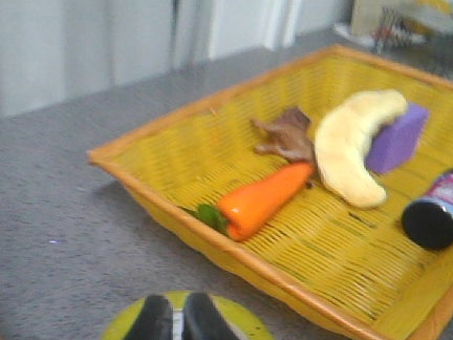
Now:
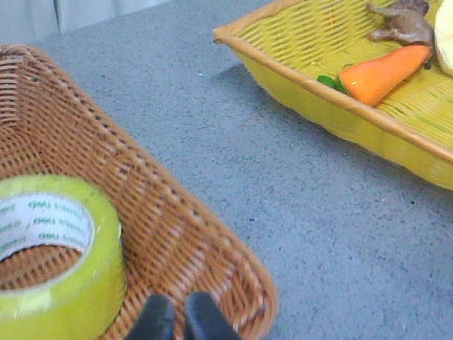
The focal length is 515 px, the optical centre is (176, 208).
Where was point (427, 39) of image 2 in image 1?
[308, 156]
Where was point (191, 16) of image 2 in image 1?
[77, 120]
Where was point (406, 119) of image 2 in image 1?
[289, 243]
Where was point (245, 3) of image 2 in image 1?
[135, 107]
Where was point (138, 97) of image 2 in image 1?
[7, 217]
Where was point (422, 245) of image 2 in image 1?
out of view
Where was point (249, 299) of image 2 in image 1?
out of view
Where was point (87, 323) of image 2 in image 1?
out of view
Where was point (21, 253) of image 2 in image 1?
out of view
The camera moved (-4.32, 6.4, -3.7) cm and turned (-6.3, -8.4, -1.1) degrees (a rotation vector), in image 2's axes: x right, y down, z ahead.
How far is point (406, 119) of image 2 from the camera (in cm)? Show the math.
In image 1: (289, 243)
Lens distortion: small
Corrected for the turn = (289, 243) rotated by (6.3, 8.4, 1.1) degrees = (371, 190)
Disparity in y = 190 − 119 = 71 px
Pixels from centre = 190 − 208 = -18 px
Depth = (focal length × move down − pixels from centre × move ahead) / disparity = (515 × 6.4 − (-18) × (-3.7)) / 71 = (3296 − 66.6) / 71 = 3229.4 / 71 = 45.5 cm
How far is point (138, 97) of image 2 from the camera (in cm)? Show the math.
In image 1: (7, 217)
Lens distortion: small
Corrected for the turn = (7, 217) rotated by (6.3, 8.4, 1.1) degrees = (87, 158)
Disparity in y = 158 − 97 = 61 px
Pixels from centre = 158 − 208 = -50 px
Depth = (focal length × move down − pixels from centre × move ahead) / disparity = (515 × 6.4 − (-50) × (-3.7)) / 61 = (3296 − 185) / 61 = 3111 / 61 = 51.0 cm
